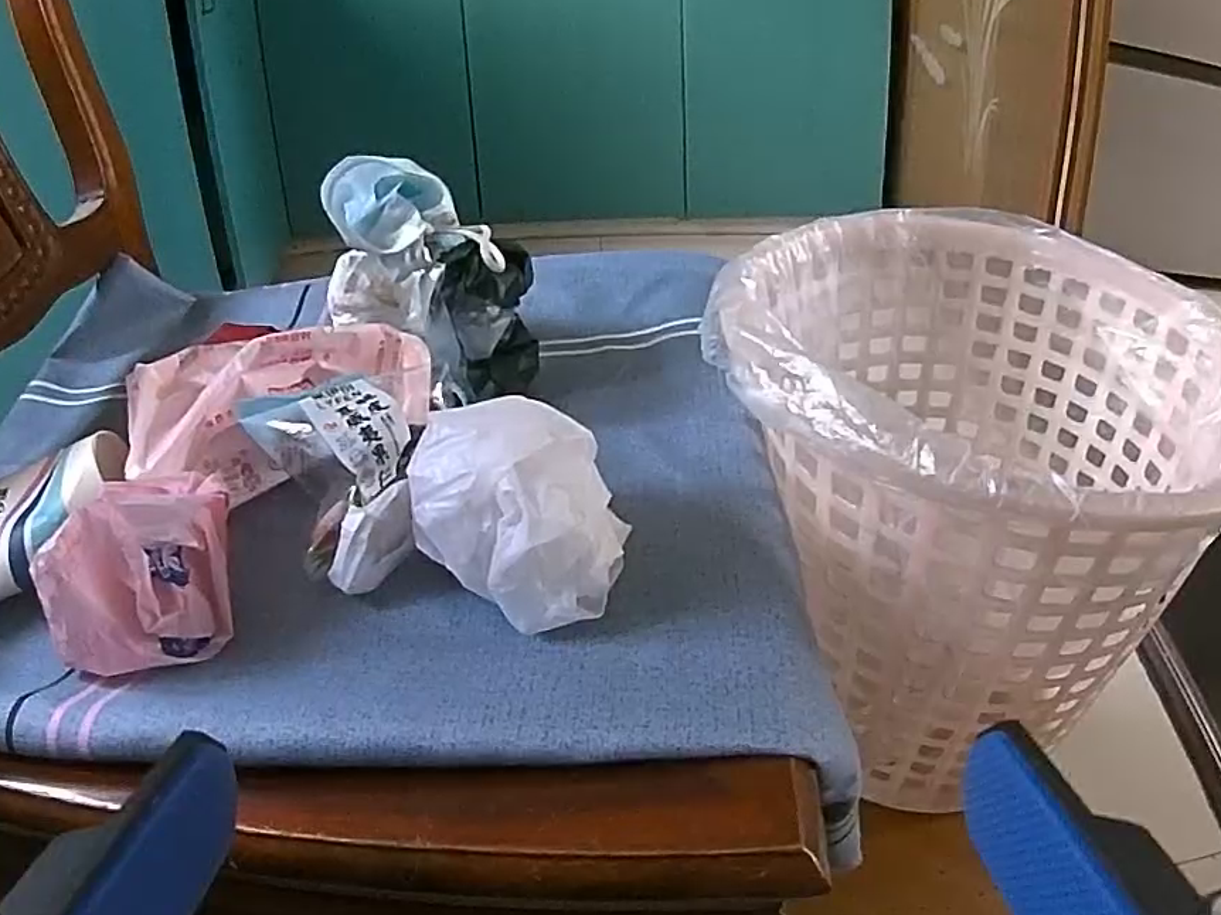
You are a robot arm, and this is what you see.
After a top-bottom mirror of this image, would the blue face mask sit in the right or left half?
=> Left.
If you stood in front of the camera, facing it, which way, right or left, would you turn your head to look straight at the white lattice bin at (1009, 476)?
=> Left.
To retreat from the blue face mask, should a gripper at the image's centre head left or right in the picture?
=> Right.
